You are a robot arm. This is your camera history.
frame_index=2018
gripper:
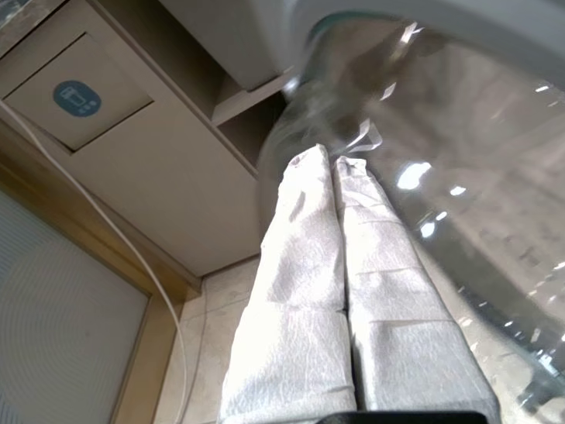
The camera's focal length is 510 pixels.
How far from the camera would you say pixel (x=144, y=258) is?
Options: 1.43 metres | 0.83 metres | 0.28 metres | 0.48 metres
1.43 metres
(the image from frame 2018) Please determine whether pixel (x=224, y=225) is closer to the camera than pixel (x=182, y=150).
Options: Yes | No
No
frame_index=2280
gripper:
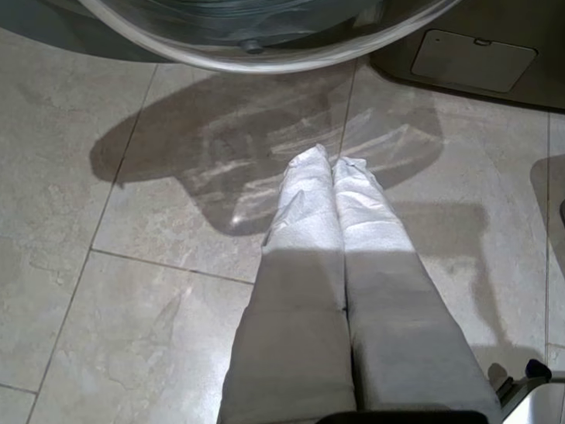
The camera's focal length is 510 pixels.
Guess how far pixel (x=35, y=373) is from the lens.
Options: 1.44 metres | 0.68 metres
0.68 metres
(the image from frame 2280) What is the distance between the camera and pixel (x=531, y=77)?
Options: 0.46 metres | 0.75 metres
0.75 metres
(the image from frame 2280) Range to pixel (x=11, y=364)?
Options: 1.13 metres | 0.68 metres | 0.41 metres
0.68 metres
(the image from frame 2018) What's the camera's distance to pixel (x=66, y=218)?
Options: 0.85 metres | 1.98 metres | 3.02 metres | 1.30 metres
1.30 metres
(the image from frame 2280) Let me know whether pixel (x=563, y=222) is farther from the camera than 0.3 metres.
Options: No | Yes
Yes
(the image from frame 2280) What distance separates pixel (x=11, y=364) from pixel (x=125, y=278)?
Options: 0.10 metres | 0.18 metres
0.18 metres
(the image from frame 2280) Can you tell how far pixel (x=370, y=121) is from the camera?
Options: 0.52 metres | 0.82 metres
0.82 metres
